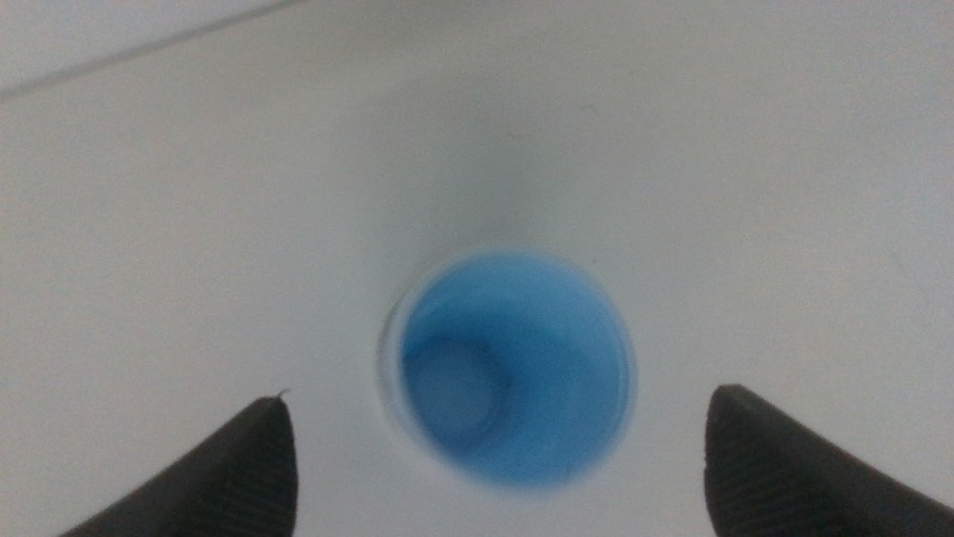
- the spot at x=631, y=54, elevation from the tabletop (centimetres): 0.0
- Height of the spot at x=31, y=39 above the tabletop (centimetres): 3.0
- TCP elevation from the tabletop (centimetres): 14.6
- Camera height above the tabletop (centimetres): 26.4
